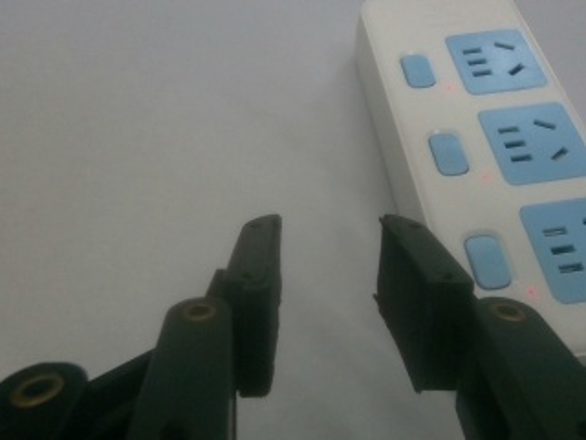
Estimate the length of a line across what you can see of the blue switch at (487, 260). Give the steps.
Real size ≈ 1.8 cm
Edge pixels: (479, 234), (497, 288)
Size in the image = sqrt((497 - 479)^2 + (288 - 234)^2) = 57 px
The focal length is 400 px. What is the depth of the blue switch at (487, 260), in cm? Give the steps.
Distance = focal length * real size / size in the image = 400 * 1.8 / 57 = 12.6 cm
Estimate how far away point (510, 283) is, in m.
0.124
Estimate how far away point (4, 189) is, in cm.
17.8
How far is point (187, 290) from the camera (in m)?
0.157
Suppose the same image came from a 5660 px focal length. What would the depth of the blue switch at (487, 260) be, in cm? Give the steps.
Distance = focal length * real size / size in the image = 5660 * 1.8 / 57 = 178.7 cm
